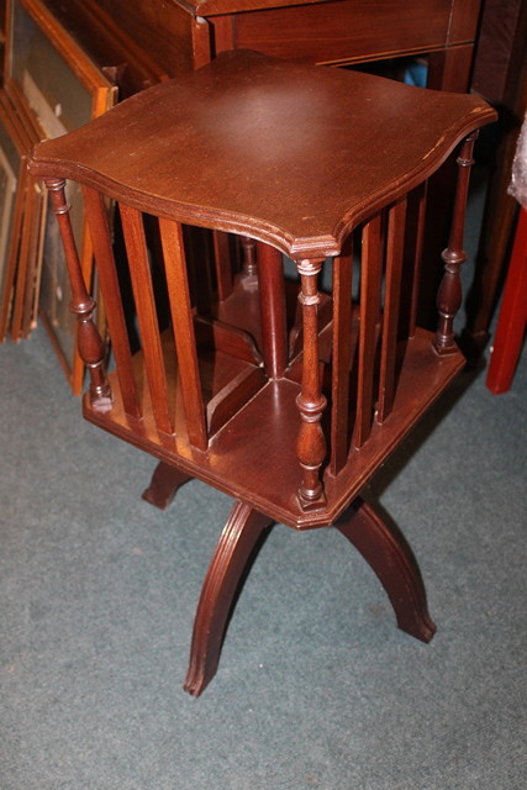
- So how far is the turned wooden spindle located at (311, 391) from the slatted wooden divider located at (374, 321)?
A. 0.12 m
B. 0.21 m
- A
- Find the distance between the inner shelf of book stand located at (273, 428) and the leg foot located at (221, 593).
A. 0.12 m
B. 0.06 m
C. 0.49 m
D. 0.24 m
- D
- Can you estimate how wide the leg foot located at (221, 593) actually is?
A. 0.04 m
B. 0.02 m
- A
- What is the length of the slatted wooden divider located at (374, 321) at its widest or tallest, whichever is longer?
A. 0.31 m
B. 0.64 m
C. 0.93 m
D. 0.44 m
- A
